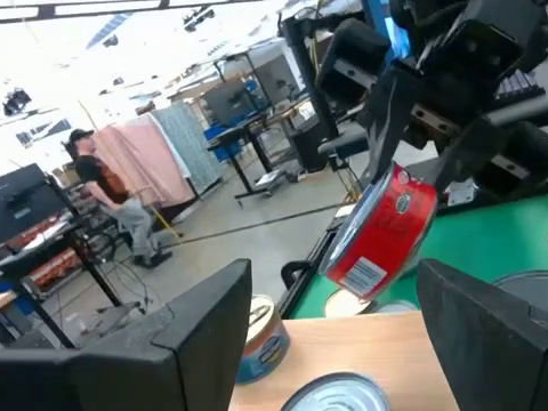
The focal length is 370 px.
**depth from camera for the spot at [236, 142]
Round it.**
532 cm

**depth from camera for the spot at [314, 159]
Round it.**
487 cm

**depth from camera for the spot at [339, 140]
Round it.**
119 cm

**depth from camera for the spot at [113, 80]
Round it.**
527 cm

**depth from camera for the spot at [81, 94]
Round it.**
512 cm

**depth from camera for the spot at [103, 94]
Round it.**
523 cm

